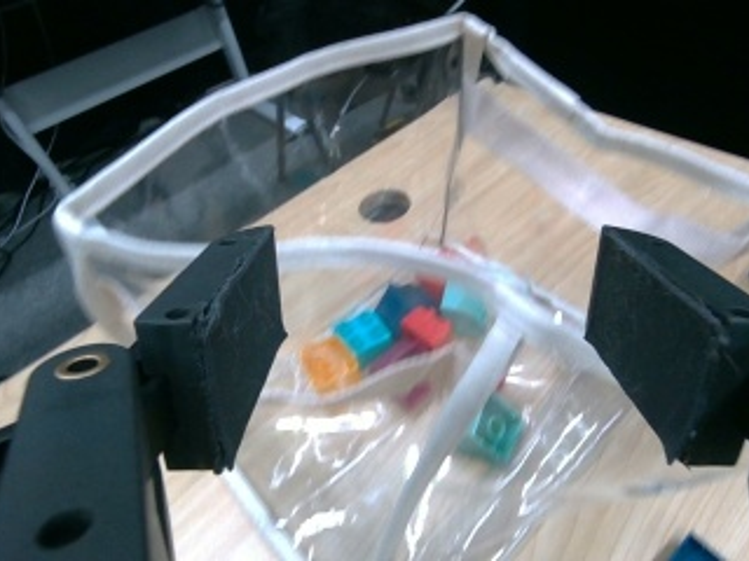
1. In normalised coordinates running from -1 at the left edge to +1 at the right edge, is the turquoise brick at pixel (492, 440)'s horizontal coordinate negative or positive?
[A] negative [B] positive
B
2. With x increasing rightward in the image, would sorting the list [the turquoise brick at pixel (492, 440), the blue brick at pixel (363, 333)] by descending x leave it unchanged?
[A] yes [B] no
A
3. Cutting away the image from the bottom up, is the blue brick at pixel (363, 333) gone before the turquoise brick at pixel (492, 440)?
[A] yes [B] no
B
